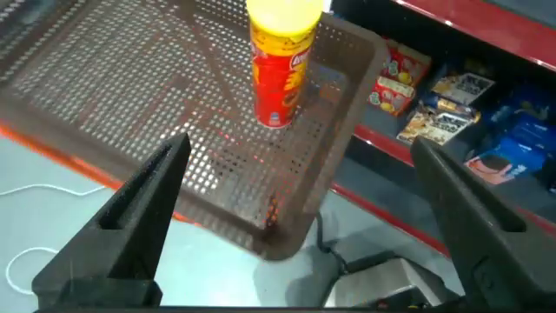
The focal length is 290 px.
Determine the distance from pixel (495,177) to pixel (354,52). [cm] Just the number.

50.1

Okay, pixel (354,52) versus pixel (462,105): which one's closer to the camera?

pixel (354,52)

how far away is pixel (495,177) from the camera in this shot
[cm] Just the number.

65.9

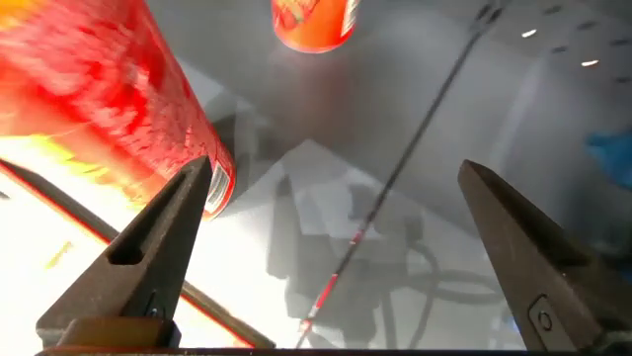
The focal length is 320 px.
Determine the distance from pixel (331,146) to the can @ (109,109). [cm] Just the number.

15.2

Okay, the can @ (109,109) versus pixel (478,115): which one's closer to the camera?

can @ (109,109)

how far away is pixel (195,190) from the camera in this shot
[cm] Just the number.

10.2

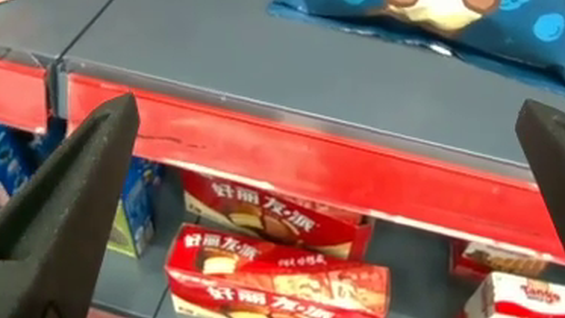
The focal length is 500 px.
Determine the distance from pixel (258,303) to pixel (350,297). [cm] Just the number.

9.3

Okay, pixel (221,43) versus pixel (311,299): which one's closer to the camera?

pixel (221,43)

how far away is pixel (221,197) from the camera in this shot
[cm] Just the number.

54.1

